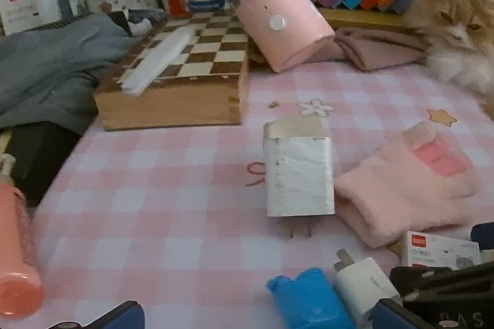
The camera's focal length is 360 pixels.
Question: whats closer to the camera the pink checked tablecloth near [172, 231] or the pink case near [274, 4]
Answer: The pink checked tablecloth.

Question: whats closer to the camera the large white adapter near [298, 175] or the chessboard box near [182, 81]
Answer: The large white adapter.

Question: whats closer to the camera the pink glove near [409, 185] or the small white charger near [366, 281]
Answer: The small white charger.

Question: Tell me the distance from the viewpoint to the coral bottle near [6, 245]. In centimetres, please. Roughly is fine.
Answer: I'd say 19 centimetres.

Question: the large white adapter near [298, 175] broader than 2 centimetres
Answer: Yes

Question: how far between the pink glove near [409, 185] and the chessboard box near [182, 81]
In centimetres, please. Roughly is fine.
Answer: It comes to 22 centimetres.

